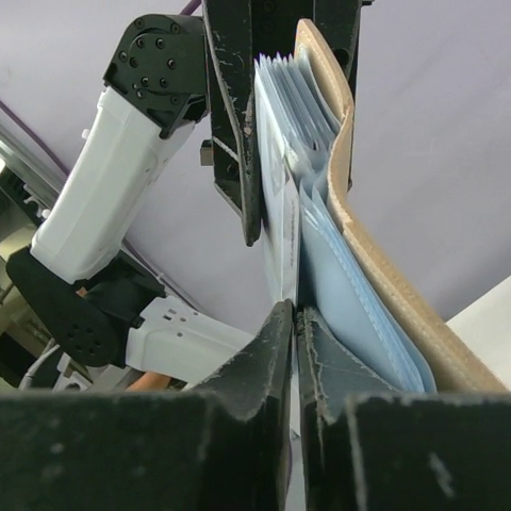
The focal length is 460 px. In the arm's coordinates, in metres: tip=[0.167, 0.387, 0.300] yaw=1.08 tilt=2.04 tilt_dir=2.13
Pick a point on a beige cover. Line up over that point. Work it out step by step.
Beige cover: pixel (462, 373)
Going straight down, the gripper lands: below the picture
Error right in the picture ~ 0.029 m
Error up in the picture ~ -0.067 m (measured in the arm's xy plane; from this camera angle, the point appears above the landing spot)
Picture right, in the arm's axes = (cos(yaw), sin(yaw)) = (cos(1.08), sin(1.08)) = (0.471, 0.882)
Picture up, in the arm's axes = (-sin(yaw), cos(yaw)) = (-0.882, 0.471)
Move = error right * picture right + error up * picture up = 0.029 * (0.471, 0.882) + (-0.067) * (-0.882, 0.471) = (0.073, -0.006) m
Goal = tip + move = (0.167, 0.387) + (0.073, -0.006) = (0.240, 0.381) m
Distance to move = sqrt(0.073**2 + (-0.006)**2) = 0.073 m
Lined up before the move (within 0.02 m)? 0.073 >= 0.02, so no
